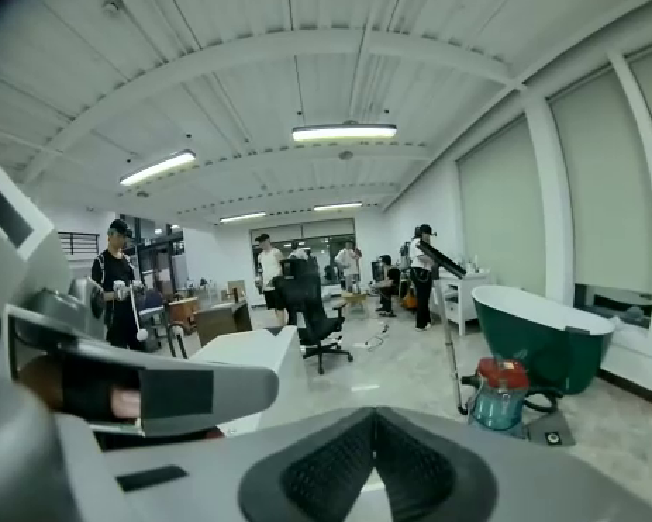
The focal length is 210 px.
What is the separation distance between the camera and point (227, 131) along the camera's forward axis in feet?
8.49

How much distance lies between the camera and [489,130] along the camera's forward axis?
201.6 centimetres

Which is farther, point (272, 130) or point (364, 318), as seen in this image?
point (364, 318)

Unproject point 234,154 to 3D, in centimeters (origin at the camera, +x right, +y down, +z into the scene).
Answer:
(-141.3, -162.1, 316.0)

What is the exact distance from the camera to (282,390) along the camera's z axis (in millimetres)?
946

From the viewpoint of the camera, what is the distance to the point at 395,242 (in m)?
5.62

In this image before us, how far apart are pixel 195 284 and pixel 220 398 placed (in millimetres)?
6454

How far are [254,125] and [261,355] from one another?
2.67 meters

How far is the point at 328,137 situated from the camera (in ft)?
7.97

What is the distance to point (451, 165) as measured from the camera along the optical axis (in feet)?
9.66

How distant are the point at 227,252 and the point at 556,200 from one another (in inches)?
243.99

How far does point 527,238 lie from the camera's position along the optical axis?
1690 mm

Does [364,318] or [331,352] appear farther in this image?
[364,318]

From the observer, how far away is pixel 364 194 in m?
5.11

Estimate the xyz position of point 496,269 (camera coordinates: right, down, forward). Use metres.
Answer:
(2.179, 0.034, 2.206)

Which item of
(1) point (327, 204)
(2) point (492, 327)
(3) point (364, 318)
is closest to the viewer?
(2) point (492, 327)

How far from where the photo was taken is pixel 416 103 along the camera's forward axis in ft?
7.20

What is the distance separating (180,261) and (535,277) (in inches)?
286.32

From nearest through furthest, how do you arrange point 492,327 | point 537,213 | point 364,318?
point 492,327
point 537,213
point 364,318

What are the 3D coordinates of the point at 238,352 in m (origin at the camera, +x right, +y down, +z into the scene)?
(-0.636, 0.615, 1.411)

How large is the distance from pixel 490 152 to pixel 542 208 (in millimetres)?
1133

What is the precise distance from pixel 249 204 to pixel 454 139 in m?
4.49

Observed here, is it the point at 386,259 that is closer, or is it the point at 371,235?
the point at 386,259
